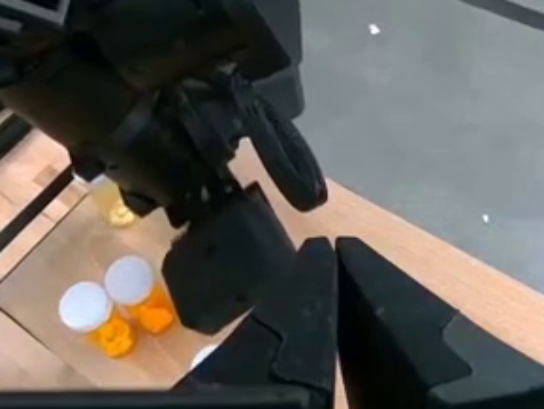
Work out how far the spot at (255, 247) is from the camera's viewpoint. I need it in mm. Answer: 297 mm
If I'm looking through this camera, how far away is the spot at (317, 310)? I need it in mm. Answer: 77 mm
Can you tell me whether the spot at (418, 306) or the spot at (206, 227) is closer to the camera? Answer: the spot at (418, 306)
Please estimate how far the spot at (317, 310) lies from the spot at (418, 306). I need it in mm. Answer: 13 mm
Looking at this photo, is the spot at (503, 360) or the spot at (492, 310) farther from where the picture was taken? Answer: the spot at (492, 310)
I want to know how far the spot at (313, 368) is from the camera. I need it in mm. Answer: 63 mm
